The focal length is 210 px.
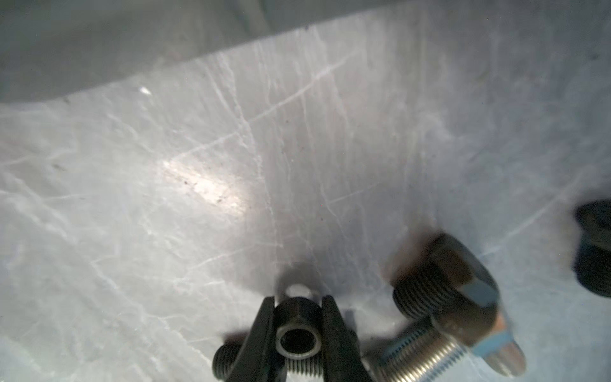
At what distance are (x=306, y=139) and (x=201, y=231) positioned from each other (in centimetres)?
5.8

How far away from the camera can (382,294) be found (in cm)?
10.0

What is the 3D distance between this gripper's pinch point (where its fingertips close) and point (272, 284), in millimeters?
15

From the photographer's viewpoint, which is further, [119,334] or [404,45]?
[119,334]

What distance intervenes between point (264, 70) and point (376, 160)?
0.05 meters

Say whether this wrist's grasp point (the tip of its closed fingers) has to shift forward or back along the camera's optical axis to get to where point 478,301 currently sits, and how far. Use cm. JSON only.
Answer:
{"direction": "back", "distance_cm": 2.0}

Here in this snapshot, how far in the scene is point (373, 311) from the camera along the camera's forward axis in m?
0.10

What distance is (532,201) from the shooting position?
84 millimetres

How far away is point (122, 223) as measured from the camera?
0.300 ft

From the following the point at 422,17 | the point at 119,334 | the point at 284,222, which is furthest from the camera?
the point at 119,334

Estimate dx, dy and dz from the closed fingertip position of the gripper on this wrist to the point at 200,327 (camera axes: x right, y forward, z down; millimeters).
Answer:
(-50, 15, 18)

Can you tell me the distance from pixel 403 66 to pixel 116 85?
9.8cm

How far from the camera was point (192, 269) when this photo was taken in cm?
9.8

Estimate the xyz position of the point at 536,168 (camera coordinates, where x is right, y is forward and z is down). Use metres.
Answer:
(0.089, 0.080, -0.006)

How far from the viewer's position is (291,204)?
0.09m

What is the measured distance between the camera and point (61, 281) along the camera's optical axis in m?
0.10

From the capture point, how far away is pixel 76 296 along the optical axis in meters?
0.10

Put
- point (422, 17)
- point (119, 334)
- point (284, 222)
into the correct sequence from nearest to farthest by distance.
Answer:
point (422, 17)
point (284, 222)
point (119, 334)

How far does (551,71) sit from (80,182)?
0.17 m

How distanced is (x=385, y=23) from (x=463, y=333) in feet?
0.34

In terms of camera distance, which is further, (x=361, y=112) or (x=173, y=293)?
(x=173, y=293)

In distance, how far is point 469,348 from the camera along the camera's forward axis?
7.8 cm

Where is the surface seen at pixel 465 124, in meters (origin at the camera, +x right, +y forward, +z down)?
(0.059, 0.076, -0.020)

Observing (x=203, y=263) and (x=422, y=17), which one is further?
(x=203, y=263)

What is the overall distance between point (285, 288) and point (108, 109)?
97 mm

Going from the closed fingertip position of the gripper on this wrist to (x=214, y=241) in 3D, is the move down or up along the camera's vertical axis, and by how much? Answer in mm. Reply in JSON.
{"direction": "up", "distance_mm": 28}

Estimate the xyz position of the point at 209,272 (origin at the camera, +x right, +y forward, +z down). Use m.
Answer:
(-0.041, 0.099, 0.038)
